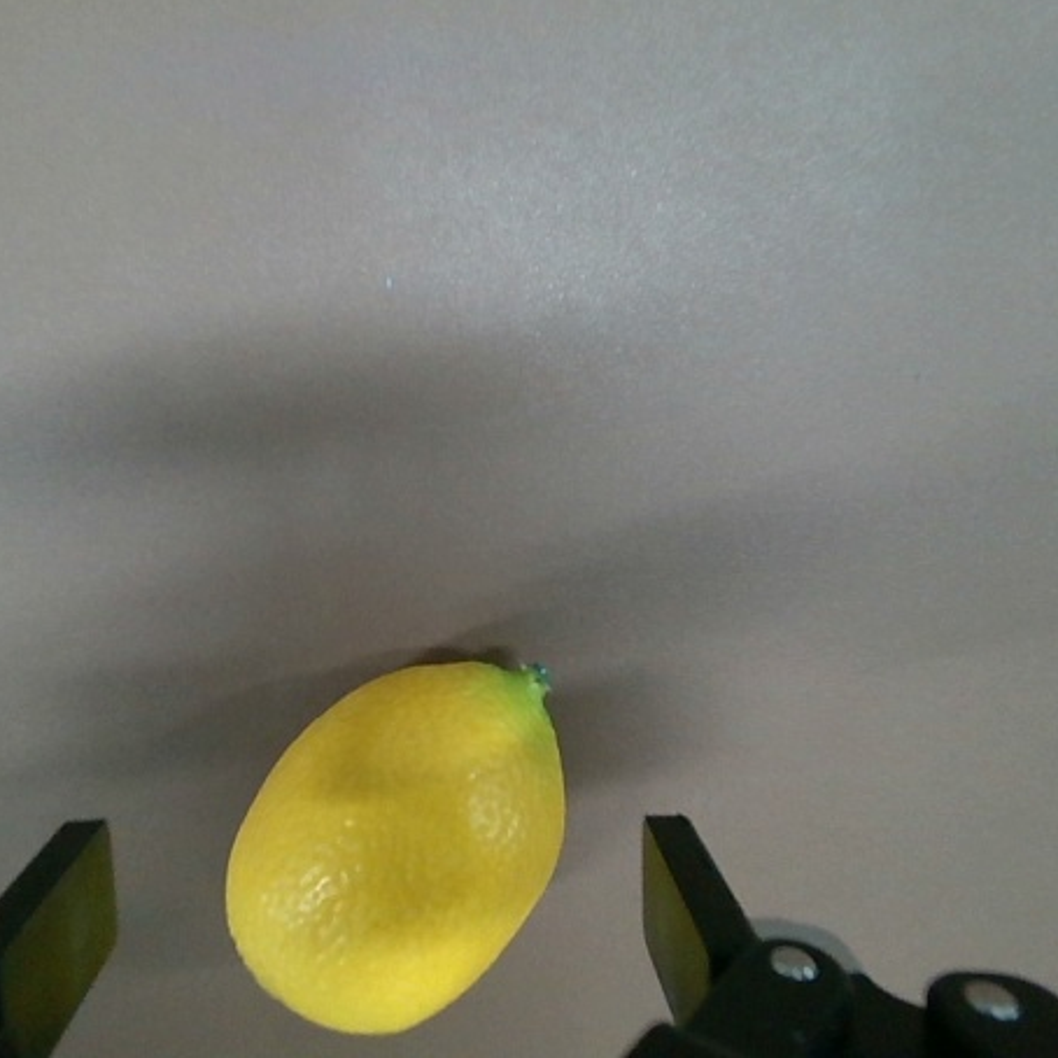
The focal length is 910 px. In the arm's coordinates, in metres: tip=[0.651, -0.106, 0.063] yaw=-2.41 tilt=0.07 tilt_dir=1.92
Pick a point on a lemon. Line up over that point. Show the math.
Lemon: pixel (399, 837)
Going straight down, the gripper lands at: (388, 774)
Gap right in the image ~ 0.003 m
Gap up in the image ~ -0.010 m
Image right, in the arm's axes = (cos(yaw), sin(yaw)) = (cos(-2.41), sin(-2.41)) = (-0.744, -0.668)
Image up, in the arm's axes = (-sin(yaw), cos(yaw)) = (0.668, -0.744)
Move = gap right * image right + gap up * image up = 0.003 * (-0.744, -0.668) + (-0.010) * (0.668, -0.744) = (-0.009, 0.005) m
Goal = tip + move = (0.651, -0.106) + (-0.009, 0.005) = (0.642, -0.101) m
Length of the move = sqrt((-0.009)**2 + 0.005**2) = 0.010 m
Lined up to begin with (within 0.02 m)? 0.010 < 0.02, so yes
